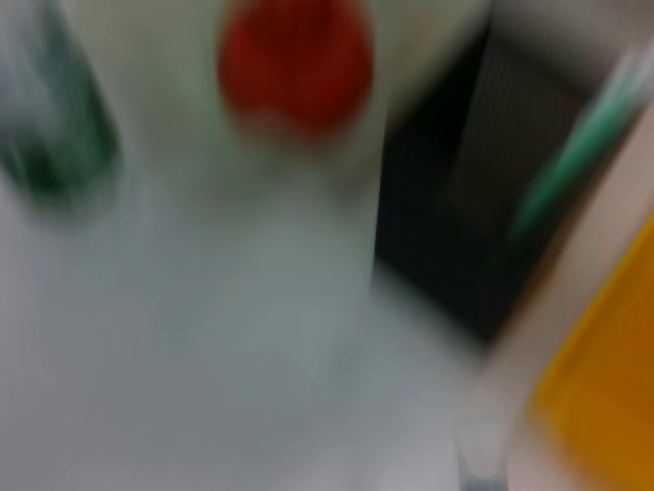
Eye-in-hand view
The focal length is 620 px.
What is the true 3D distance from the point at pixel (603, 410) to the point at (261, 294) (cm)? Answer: 16.6
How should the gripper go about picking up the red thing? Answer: Get a sharper view first, then close on it gently, since the blur hides what it's made of.
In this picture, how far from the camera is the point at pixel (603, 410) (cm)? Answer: 28.0
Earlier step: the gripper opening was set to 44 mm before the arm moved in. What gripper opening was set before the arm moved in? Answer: 44 mm
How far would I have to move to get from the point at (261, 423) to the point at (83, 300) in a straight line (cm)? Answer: 10.6
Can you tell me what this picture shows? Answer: It's a very blurry close view of a pale surface with a rounded red object, a dark angular area, and green and orange-yellow things around the edges.
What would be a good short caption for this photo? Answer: Blurry view of colorful objects
